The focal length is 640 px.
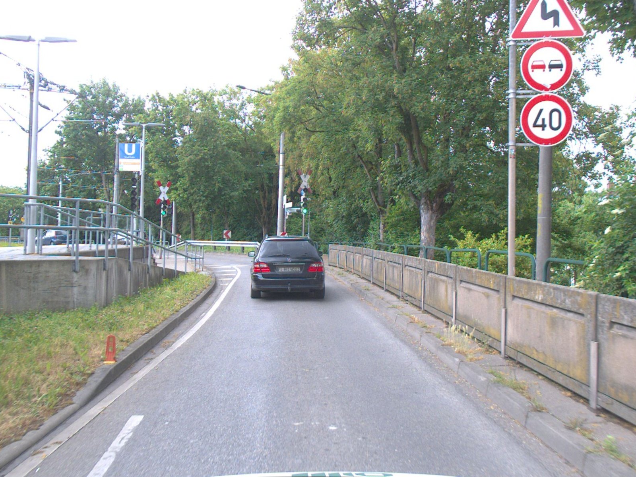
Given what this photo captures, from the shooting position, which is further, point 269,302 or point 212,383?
point 269,302

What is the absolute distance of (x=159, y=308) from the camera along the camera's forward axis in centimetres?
1115

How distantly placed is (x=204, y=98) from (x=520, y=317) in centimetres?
4790

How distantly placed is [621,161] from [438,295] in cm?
352

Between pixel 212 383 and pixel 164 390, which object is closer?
pixel 164 390

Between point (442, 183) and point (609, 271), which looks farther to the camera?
point (442, 183)

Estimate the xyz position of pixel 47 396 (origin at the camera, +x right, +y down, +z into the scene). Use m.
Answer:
(-2.36, 1.31, 5.57)

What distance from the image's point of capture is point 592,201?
9.95 m

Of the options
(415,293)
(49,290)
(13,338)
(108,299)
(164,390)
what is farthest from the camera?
(415,293)

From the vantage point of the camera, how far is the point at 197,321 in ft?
35.9

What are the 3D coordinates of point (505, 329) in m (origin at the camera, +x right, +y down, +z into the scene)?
(2.17, 1.00, 7.50)

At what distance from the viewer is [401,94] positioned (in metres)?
19.5

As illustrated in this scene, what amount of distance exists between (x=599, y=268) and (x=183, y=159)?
4016 cm

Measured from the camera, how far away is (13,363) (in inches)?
254

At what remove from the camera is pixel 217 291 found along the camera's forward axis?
16.7 m

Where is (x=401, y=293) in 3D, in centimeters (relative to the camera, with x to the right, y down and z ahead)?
(182, 115, 1402)

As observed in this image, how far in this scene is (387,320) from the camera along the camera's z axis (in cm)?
1129

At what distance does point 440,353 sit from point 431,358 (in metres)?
0.28

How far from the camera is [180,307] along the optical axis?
38.8 feet

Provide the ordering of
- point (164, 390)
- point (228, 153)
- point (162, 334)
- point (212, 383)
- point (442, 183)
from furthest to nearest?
point (228, 153), point (442, 183), point (162, 334), point (212, 383), point (164, 390)

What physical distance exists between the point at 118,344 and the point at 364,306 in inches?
290

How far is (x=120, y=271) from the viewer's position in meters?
11.8

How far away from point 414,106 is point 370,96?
175cm
